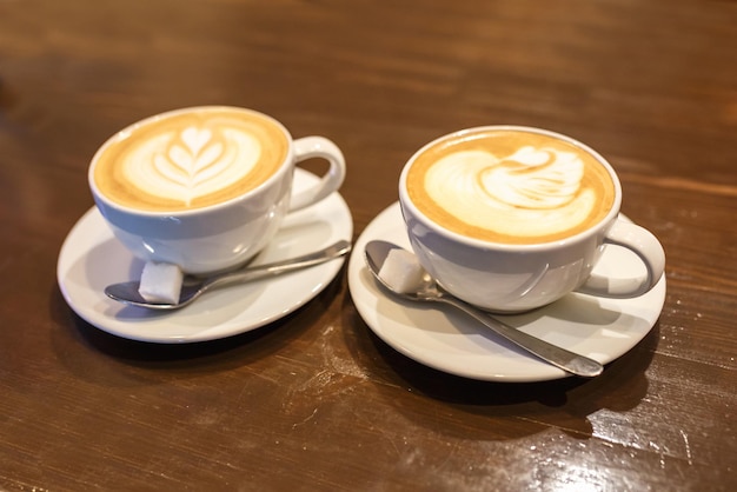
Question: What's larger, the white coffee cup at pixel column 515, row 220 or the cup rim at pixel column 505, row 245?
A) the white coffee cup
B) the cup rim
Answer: A

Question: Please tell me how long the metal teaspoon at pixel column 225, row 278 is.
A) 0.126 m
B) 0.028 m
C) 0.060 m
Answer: A

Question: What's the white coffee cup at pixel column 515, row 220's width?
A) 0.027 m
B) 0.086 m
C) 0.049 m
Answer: B

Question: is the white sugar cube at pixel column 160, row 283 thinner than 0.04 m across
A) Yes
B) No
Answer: A

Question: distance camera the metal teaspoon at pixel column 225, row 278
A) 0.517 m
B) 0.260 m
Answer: A

